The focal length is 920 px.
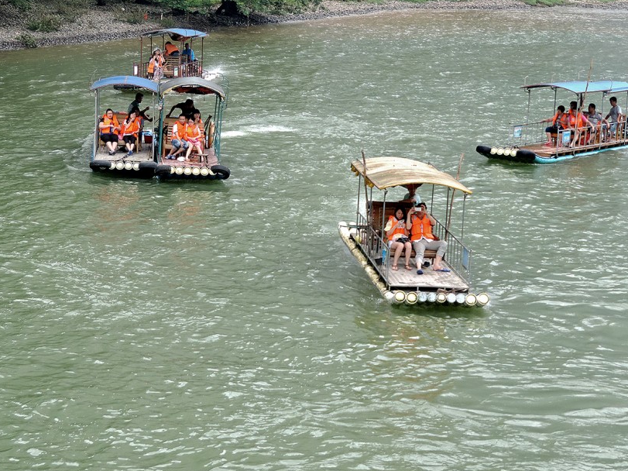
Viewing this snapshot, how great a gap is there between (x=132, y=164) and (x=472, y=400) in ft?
47.0

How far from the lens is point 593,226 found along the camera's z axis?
2410cm

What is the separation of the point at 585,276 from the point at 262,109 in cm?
1867

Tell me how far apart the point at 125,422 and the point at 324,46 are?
134 feet

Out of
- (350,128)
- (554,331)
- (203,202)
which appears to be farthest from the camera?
(350,128)

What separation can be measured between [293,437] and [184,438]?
1653 millimetres

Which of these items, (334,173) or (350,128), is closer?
(334,173)

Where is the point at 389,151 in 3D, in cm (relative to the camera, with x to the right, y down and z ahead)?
(248, -277, 3067)

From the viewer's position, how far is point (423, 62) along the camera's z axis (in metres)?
48.0

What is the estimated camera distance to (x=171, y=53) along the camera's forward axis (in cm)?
4005

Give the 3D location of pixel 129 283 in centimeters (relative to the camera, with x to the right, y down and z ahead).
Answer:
(-388, 100, 1935)

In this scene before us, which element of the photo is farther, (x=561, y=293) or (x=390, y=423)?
(x=561, y=293)

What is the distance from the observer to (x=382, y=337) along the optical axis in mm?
17267

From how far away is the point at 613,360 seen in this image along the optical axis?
1682cm

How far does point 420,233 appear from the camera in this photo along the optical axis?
19169 millimetres

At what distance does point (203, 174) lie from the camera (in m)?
26.2

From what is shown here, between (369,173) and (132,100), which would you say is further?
(132,100)

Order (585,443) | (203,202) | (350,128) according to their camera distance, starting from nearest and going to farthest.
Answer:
1. (585,443)
2. (203,202)
3. (350,128)

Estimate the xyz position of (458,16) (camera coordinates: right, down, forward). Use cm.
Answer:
(1068, -1622, 6920)

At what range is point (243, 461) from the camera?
13.4 m

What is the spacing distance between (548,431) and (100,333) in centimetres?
814

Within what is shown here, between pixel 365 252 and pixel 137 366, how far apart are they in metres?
6.45

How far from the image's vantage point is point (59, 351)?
16.3 meters
